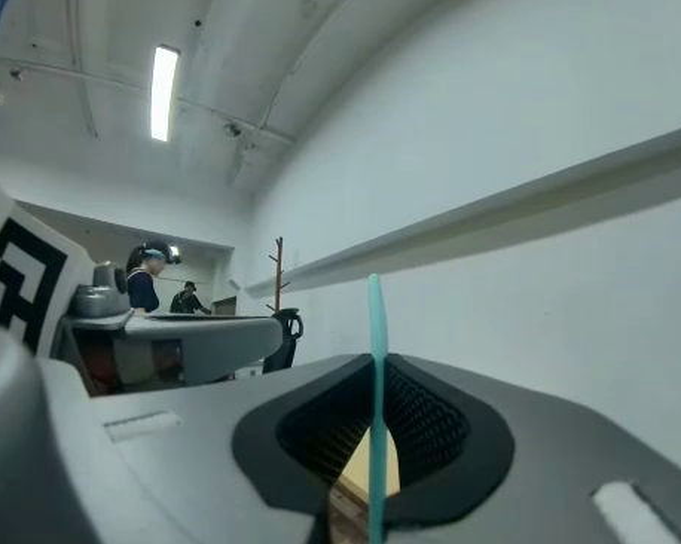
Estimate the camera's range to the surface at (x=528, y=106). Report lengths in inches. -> 18.2 in
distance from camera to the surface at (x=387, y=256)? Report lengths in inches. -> 46.2 in
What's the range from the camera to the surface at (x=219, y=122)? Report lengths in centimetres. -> 227.7 cm
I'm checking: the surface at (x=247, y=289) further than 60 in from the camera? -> Yes
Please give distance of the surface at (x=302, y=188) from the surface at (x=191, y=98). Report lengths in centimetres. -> 183.6 cm
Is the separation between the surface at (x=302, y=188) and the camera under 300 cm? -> Yes
